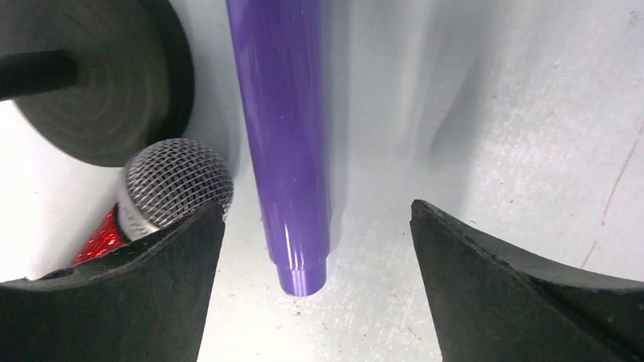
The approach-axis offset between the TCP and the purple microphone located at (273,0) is 33 millimetres.
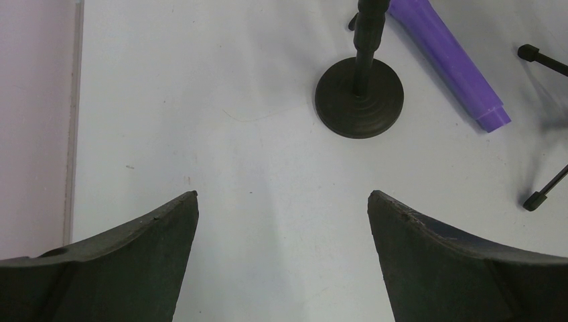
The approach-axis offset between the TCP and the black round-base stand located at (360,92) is 203 millimetres.
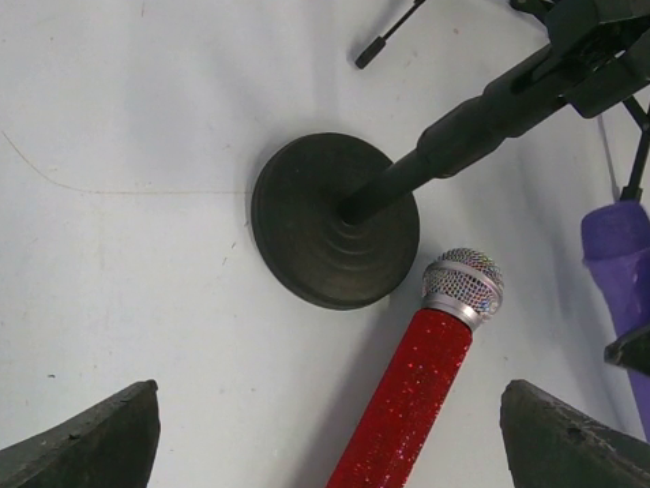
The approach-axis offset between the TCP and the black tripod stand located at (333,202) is 194 millimetres.
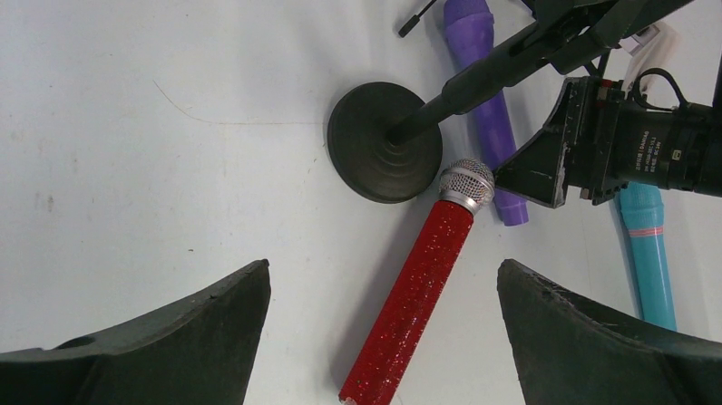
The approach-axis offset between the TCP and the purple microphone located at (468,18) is 294 millimetres.
